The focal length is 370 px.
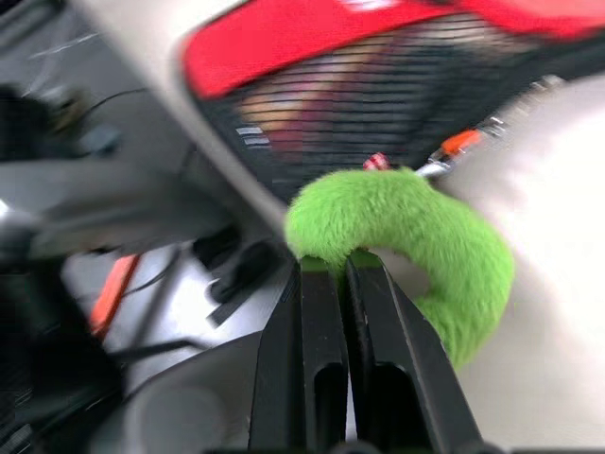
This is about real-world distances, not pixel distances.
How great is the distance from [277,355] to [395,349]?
0.066 feet

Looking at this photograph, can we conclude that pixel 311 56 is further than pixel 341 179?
Yes

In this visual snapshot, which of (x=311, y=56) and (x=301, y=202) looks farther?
(x=311, y=56)

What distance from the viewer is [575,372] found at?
0.133m

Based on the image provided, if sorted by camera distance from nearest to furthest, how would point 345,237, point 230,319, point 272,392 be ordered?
point 272,392
point 345,237
point 230,319

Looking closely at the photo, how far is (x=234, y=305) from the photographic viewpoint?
2.829 feet

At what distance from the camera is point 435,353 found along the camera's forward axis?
65mm

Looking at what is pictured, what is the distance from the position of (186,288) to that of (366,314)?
33.85 inches

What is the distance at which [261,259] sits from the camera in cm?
82.4

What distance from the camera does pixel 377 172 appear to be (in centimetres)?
10.2

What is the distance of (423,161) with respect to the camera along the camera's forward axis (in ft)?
0.414

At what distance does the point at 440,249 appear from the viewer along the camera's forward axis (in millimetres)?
95

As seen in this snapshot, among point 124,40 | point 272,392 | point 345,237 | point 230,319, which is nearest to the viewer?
point 272,392

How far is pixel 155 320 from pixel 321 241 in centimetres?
87.8

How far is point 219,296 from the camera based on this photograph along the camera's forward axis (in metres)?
0.831

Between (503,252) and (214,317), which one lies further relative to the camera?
(214,317)

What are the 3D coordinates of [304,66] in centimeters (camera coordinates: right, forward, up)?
(0.3, 14.6, 6.3)

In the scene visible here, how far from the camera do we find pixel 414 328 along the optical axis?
68 millimetres

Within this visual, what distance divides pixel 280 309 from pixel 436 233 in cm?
4.6

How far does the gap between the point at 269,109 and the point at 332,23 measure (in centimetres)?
4.4

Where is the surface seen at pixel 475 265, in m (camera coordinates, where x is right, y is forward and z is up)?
(0.045, 0.094, -0.010)

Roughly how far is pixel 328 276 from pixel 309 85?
0.088 meters

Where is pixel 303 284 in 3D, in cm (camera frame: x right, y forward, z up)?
(0.1, 8.0, -1.2)
